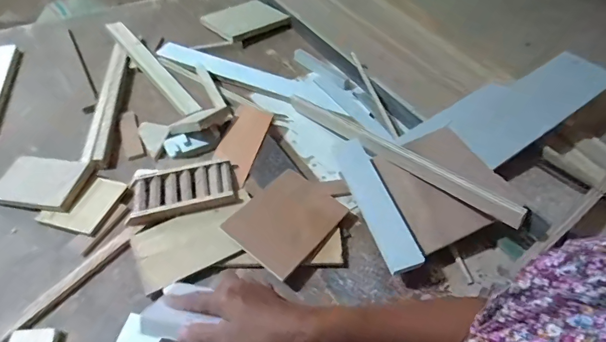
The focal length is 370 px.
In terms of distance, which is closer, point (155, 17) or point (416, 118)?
point (416, 118)

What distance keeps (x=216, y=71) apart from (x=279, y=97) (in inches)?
6.83

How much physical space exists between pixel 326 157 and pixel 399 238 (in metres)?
0.22

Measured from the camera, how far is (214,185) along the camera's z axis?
0.62 meters

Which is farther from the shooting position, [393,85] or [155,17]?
[155,17]

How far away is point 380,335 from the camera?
0.34 m

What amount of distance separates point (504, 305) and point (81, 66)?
1.00 m

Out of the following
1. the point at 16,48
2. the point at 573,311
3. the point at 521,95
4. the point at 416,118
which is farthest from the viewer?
the point at 16,48

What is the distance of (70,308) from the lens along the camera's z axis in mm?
528

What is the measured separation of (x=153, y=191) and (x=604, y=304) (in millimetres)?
597

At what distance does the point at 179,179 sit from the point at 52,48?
2.133 ft

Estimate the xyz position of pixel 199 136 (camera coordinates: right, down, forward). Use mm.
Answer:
(-202, -67, 724)

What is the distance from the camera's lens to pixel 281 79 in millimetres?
863

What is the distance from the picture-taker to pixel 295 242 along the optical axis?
603 mm

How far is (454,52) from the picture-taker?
970 mm

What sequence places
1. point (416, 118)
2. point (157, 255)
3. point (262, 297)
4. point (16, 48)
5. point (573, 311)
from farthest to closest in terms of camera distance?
1. point (16, 48)
2. point (416, 118)
3. point (157, 255)
4. point (262, 297)
5. point (573, 311)

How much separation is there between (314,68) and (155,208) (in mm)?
555

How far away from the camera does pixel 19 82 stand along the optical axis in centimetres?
88.0

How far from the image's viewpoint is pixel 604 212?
0.64m

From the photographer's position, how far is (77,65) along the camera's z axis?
3.024ft

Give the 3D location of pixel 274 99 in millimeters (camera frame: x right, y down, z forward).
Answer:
(-64, -163, 843)

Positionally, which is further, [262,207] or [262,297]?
[262,207]

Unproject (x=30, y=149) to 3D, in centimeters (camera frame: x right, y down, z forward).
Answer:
(-53.2, -4.3, 72.7)
